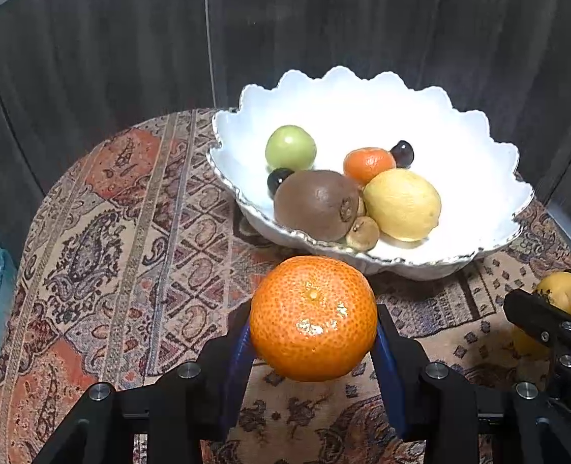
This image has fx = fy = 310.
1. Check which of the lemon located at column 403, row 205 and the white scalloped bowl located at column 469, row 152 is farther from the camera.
The white scalloped bowl.
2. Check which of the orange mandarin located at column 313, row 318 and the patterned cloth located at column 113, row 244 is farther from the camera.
The patterned cloth.
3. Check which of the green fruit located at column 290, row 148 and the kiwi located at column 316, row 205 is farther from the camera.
The green fruit.
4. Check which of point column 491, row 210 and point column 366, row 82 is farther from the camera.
Point column 366, row 82.
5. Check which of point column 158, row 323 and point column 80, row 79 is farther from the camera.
Point column 80, row 79.
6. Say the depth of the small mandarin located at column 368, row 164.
10.0 inches.
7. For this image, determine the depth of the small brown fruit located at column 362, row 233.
8.8 inches.
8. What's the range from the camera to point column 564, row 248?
9.3 inches.
